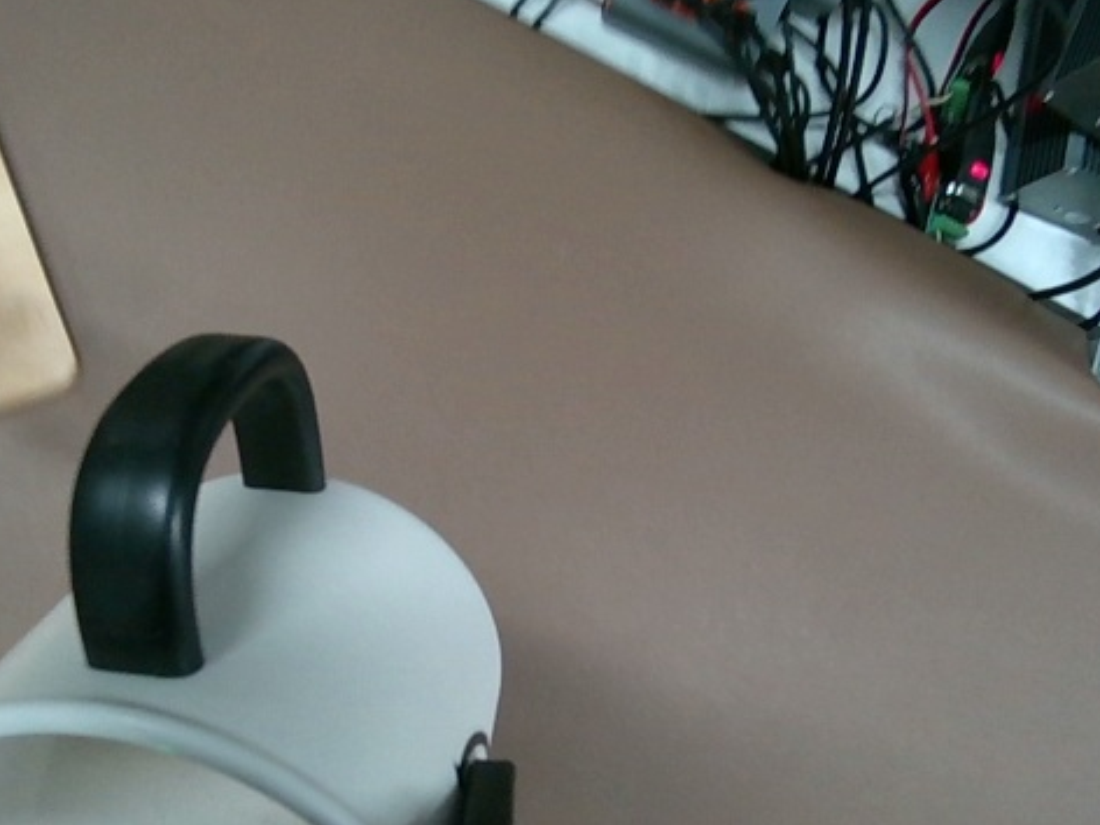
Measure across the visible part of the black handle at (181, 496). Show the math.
True span ≈ 5.1 cm
Opposite edges: (83, 640), (285, 346)
Span in the image = √((285 - 83)² + (640 - 346)²) = 357 px
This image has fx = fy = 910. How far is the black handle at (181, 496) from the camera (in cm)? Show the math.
Distance = focal length × true span / span in the image = 910 × 5.1 / 357 = 13.0 cm
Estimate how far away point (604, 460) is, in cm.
51.2
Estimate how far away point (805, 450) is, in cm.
54.6
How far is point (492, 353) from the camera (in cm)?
49.6
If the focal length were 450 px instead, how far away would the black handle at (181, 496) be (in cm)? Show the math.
Distance = focal length × true span / span in the image = 450 × 5.1 / 357 = 6.4 cm
